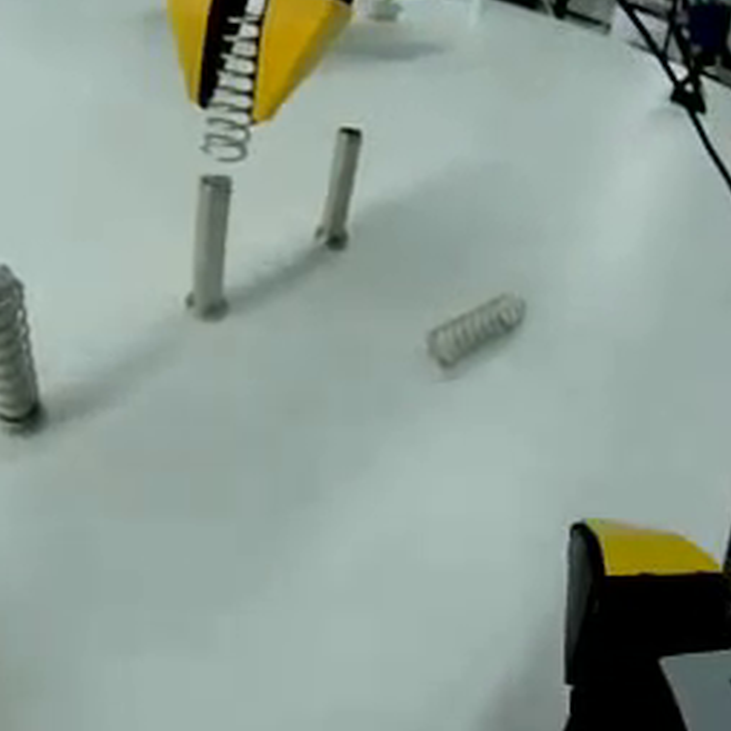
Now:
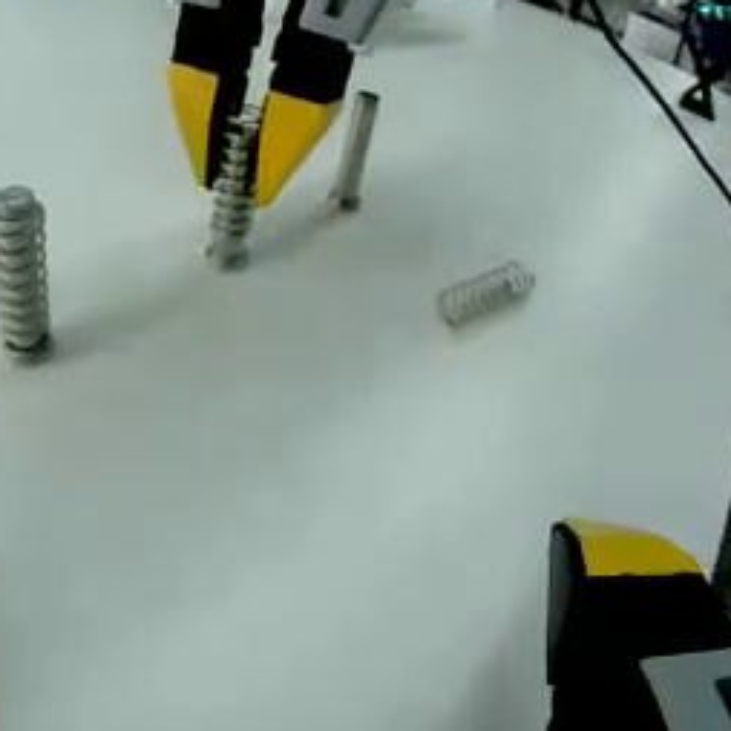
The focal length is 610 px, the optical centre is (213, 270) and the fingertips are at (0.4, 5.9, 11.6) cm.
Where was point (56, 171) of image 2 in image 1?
[41, 226]
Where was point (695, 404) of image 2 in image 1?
[697, 418]
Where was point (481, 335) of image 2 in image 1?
[474, 369]
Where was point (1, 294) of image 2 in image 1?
out of view
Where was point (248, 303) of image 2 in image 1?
[236, 354]
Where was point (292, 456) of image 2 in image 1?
[283, 510]
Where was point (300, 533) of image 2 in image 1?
[294, 584]
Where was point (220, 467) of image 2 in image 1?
[211, 527]
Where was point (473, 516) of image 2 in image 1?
[473, 548]
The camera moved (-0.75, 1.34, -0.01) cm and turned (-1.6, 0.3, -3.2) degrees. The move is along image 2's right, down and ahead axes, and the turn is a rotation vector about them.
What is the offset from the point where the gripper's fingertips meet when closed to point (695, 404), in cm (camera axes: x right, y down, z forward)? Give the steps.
Same point in image 1: (697, 418)
Lens distortion: too large to triangulate
Depth ≈ 20.6 cm
Right of the camera ≈ 21.6 cm
Down from the camera ≈ 6.0 cm
From the fingertips = (right, down, depth) - fingertips = (21.6, 6.0, 20.6) - (0.4, 5.9, 11.6) = (21.2, 0.1, 9.0) cm
Between the fingers? no
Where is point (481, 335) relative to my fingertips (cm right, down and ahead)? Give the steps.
Same point in image 1: (474, 369)
Lens distortion: too large to triangulate
Depth ≈ 23.3 cm
Right of the camera ≈ 11.0 cm
Down from the camera ≈ 2.7 cm
From the fingertips = (right, down, depth) - fingertips = (11.0, 2.7, 23.3) - (0.4, 5.9, 11.6) = (10.6, -3.2, 11.7) cm
Between the fingers? no
